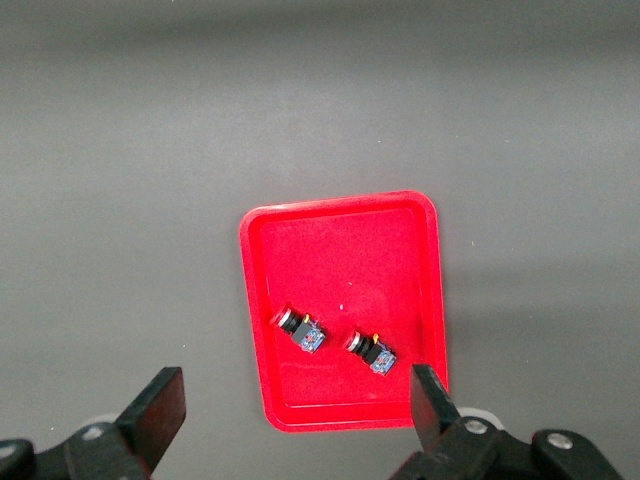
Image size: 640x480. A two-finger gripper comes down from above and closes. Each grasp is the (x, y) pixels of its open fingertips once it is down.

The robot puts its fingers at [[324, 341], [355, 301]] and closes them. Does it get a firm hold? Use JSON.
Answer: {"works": false, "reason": "misses"}

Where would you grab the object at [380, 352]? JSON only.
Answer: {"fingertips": [[358, 359], [383, 332]]}

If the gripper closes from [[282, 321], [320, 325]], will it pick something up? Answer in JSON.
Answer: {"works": false, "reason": "too_narrow"}

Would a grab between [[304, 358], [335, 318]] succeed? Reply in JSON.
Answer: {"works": true}

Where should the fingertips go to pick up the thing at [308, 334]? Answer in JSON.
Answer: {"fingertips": [[284, 344], [316, 301]]}

